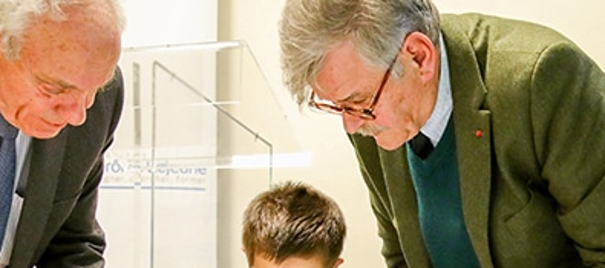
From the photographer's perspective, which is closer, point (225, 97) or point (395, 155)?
point (395, 155)

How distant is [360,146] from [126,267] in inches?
37.0

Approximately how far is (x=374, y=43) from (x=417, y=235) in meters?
0.29

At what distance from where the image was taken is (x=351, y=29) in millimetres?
1415

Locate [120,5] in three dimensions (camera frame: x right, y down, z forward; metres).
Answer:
(-0.25, -0.17, 1.56)

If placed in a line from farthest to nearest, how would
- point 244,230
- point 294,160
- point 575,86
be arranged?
1. point 294,160
2. point 244,230
3. point 575,86

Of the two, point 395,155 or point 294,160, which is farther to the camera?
point 294,160

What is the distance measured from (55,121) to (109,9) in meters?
0.17

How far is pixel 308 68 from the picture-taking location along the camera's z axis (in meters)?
1.45

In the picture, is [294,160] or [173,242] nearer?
[173,242]

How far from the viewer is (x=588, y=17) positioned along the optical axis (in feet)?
10.5

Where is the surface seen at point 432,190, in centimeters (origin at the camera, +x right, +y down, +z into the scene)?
(18, 8, 152)

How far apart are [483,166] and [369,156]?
27cm

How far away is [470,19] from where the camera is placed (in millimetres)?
1578

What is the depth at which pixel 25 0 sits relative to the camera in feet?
4.81

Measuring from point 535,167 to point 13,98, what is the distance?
69 cm

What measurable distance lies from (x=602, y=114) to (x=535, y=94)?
9cm

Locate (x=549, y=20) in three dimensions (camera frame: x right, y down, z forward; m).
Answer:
(0.74, -0.34, 3.27)

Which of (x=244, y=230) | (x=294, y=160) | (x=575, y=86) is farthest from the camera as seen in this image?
(x=294, y=160)

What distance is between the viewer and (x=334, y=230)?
7.59 ft

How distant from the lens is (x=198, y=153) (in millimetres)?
2702

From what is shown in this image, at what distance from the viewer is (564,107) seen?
1.39m

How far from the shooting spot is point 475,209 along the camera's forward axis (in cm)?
143
